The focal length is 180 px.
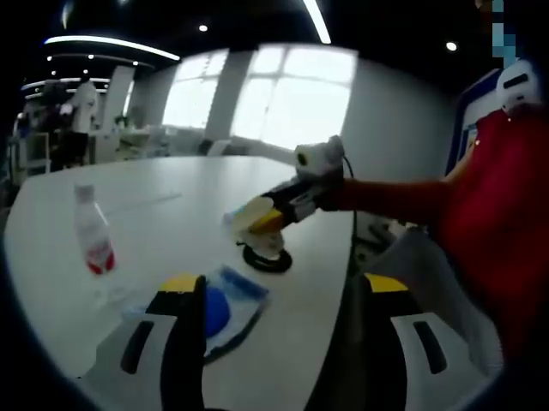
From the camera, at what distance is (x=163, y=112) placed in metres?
3.417

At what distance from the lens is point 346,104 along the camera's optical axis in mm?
2117

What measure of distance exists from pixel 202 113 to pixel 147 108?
8.014ft

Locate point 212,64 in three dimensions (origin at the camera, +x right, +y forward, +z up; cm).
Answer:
(-142.7, 274.9, 279.3)

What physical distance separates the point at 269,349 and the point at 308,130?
100.52 inches

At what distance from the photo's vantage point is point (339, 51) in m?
1.934

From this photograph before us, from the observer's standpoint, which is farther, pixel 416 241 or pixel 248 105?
pixel 248 105

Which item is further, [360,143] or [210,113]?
[210,113]

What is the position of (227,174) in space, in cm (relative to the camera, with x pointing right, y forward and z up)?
(-30.7, 99.4, 15.1)

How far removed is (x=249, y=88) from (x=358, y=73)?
175.6 cm

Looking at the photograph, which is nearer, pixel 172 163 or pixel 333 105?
pixel 172 163

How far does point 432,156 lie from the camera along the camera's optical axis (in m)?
1.763

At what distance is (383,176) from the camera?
6.919 feet

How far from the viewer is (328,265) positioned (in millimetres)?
417

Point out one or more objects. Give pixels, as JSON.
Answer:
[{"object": "black disc", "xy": [265, 262]}]

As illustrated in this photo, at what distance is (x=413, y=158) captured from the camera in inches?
74.68

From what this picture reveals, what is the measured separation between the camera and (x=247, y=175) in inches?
42.81

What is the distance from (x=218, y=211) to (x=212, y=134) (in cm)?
293.3
